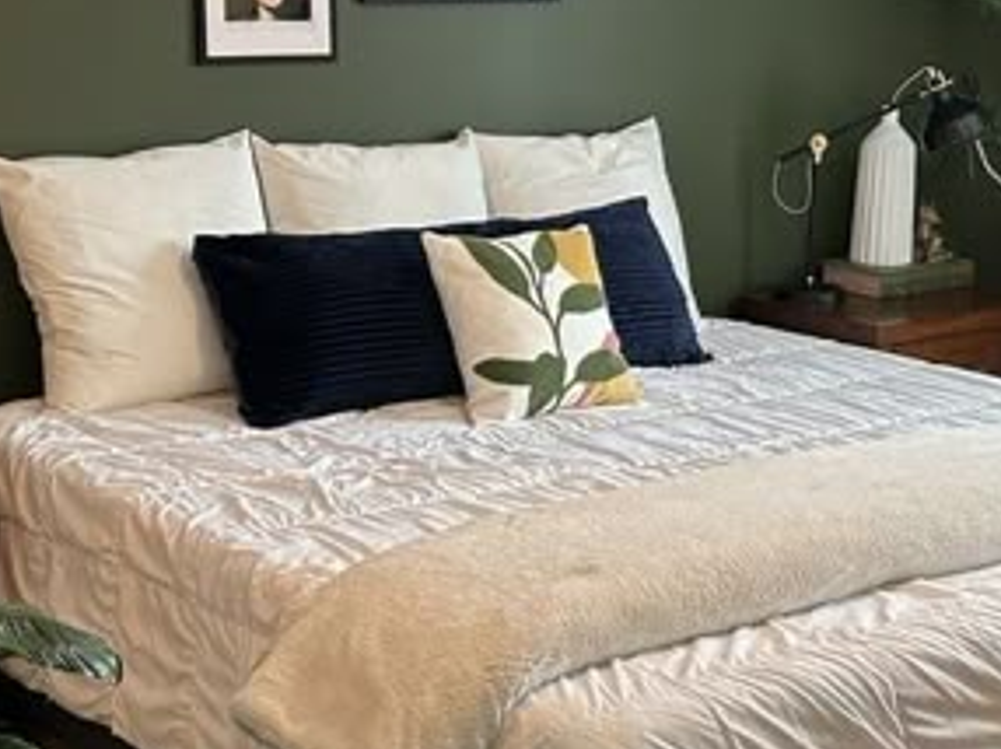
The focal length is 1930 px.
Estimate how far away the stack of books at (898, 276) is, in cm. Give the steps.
Endpoints: (822, 278), (974, 278)
True size ~ 37.7 cm
Size in pixels = 974 - 822 = 152 px
Depth = focal length * true size / size in pixels = 1930 * 37.7 / 152 = 478.7 cm
